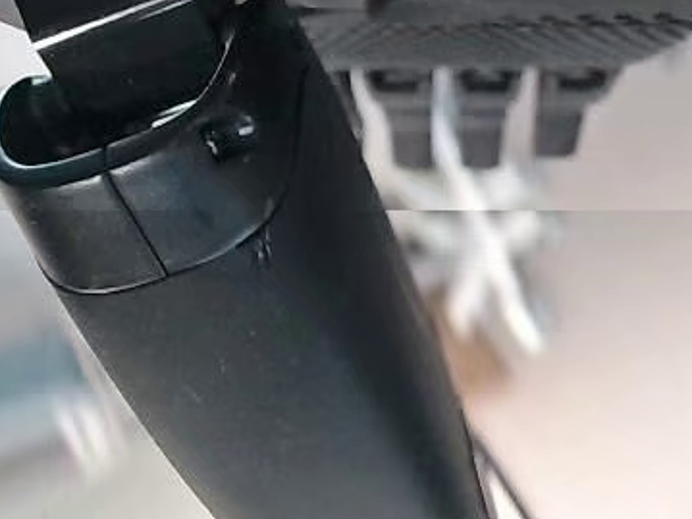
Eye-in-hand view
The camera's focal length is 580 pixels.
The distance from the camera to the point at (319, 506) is 3.3in.
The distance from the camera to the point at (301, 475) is 3.2in.
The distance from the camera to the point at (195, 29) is 2.3in.
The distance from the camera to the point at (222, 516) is 3.5in.
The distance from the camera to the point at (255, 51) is 2.5in.
